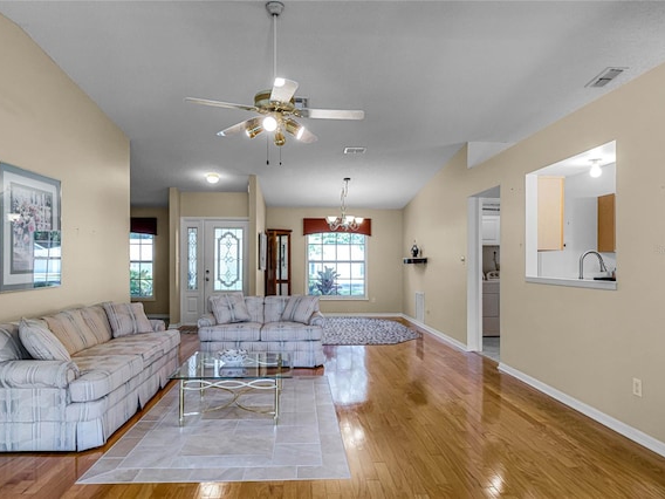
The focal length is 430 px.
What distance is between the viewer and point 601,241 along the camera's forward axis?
5.29m

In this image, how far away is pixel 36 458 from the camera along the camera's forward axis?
2678 millimetres

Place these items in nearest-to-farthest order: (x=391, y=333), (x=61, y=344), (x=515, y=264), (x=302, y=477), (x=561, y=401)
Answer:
1. (x=302, y=477)
2. (x=61, y=344)
3. (x=561, y=401)
4. (x=515, y=264)
5. (x=391, y=333)

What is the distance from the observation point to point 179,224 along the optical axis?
8163mm

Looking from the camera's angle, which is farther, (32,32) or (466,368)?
(466,368)

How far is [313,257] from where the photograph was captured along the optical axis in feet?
32.3

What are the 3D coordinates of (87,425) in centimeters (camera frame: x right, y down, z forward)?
(-161, 116, 279)

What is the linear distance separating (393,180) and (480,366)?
3.72 metres

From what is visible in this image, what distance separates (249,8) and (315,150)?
311cm

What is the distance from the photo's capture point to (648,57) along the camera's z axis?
3.59 metres

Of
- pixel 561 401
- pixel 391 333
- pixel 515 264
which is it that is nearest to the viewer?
pixel 561 401

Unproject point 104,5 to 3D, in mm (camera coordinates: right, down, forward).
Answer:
(-1658, -1776, 3090)

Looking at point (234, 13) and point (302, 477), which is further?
point (234, 13)

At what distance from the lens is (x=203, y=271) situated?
8.21 metres

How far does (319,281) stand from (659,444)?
743 cm

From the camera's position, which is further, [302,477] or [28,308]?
[28,308]

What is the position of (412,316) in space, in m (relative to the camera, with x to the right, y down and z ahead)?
(1.63, 1.37, 8.83)

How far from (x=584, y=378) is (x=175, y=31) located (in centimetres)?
441

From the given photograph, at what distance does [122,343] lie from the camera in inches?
155

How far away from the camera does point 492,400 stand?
3.92 meters

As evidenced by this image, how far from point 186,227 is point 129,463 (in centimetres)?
608

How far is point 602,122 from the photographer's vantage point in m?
3.48

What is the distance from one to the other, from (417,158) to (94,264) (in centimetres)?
463
